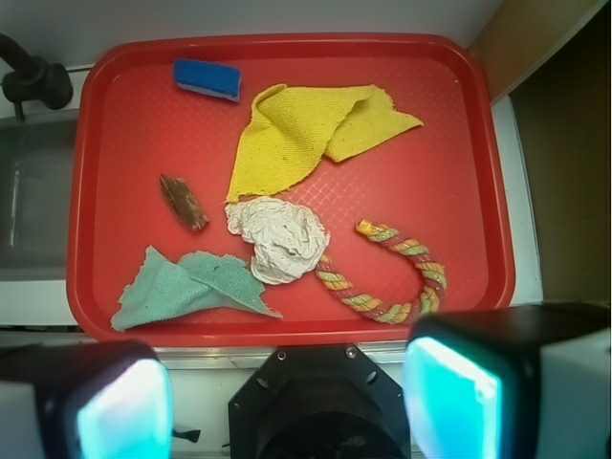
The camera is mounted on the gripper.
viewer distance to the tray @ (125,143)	11.8 inches
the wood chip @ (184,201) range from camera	11.1 inches
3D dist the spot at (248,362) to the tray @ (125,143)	9.4 inches
